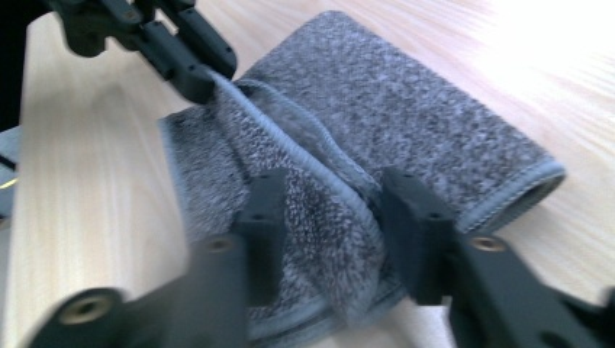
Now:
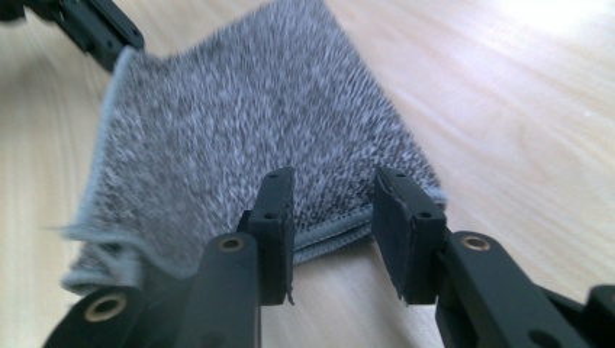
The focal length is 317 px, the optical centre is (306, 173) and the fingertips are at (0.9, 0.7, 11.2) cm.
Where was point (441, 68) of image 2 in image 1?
[463, 77]
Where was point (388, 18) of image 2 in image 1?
[410, 29]
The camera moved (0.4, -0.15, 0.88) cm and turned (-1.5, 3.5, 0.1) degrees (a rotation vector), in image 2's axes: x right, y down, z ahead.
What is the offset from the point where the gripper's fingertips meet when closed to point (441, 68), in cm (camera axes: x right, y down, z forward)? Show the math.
Match in image 1: (463, 77)
Lens distortion: small
Corrected for the turn = (463, 77) rotated by (1.5, -3.5, -0.1) degrees = (441, 70)
Shift in y = 70 − 68 = 2 px, too small to triangulate
Depth by eye ≈ 17.4 cm
Right of the camera = (x − centre x) × depth ÷ focal length = (441 − 306) × 17.4 ÷ 317 = 7.4 cm
Down from the camera = (y − centre y) × depth ÷ focal length = (68 − 173) × 17.4 ÷ 317 = -5.8 cm
From the fingertips = (right, down, depth) − fingertips = (7.4, -5.8, 17.4) − (0.9, 0.7, 11.2) = (6.5, -6.5, 6.2) cm
Between the fingers? no
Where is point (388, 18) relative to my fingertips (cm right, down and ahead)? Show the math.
Match in image 1: (410, 29)
Lens distortion: small
Corrected for the turn = (410, 29) rotated by (1.5, -3.5, -0.1) degrees = (390, 21)
Shift in y = 21 − 18 = 3 px, too small to triangulate
Depth by eye ≈ 21.1 cm
Right of the camera ≈ 5.4 cm
Down from the camera ≈ -10.5 cm
From the fingertips = (right, down, depth) − fingertips = (5.4, -10.5, 21.1) − (0.9, 0.7, 11.2) = (4.5, -11.2, 9.9) cm
Between the fingers? no
